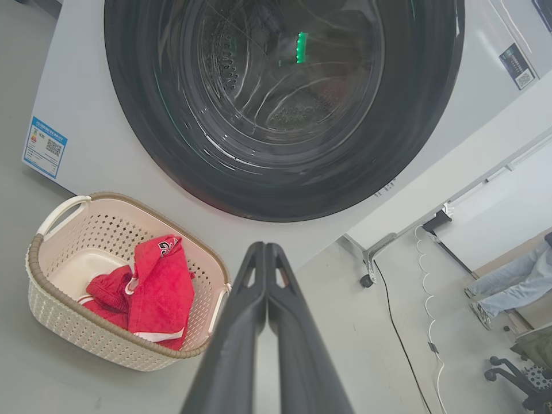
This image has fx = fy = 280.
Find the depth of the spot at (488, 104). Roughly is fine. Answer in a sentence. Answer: That's 41 centimeters.
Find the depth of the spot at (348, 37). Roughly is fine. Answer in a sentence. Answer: That's 38 centimeters.
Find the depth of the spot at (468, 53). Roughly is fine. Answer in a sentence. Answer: That's 38 centimeters.
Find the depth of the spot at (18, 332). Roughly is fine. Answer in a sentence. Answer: That's 35 centimeters.
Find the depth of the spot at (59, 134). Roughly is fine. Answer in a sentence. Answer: That's 47 centimeters.
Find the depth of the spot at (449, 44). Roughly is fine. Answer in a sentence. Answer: That's 35 centimeters.
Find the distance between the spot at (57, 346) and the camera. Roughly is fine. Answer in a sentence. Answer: It's about 37 centimeters away.
